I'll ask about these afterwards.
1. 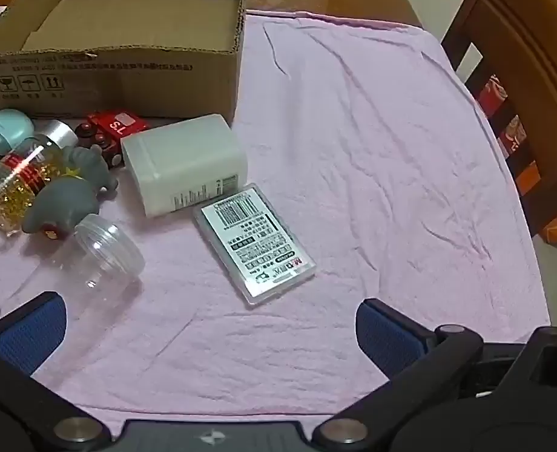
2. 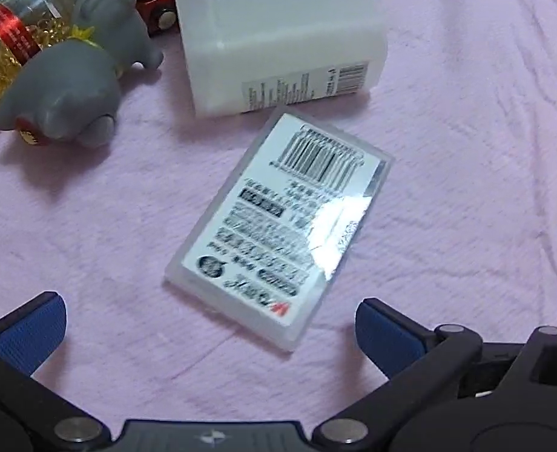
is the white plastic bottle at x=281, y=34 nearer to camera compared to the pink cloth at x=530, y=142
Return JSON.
{"estimate": true}
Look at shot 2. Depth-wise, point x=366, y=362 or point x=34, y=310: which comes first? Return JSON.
{"estimate": "point x=34, y=310"}
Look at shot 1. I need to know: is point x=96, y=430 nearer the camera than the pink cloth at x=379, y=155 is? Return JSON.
{"estimate": true}
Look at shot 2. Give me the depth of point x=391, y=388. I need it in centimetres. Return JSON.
{"estimate_cm": 7.2}
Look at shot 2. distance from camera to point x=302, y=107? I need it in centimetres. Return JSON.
{"estimate_cm": 19.5}
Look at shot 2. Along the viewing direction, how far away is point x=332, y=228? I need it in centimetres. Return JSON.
{"estimate_cm": 16.8}
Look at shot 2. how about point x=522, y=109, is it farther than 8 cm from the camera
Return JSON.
{"estimate": true}
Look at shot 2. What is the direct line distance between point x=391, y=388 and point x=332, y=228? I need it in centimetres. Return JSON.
{"estimate_cm": 9.9}
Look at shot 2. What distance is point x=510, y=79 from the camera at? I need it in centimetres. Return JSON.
{"estimate_cm": 20.9}
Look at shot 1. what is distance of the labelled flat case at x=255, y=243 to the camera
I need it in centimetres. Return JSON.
{"estimate_cm": 31.9}
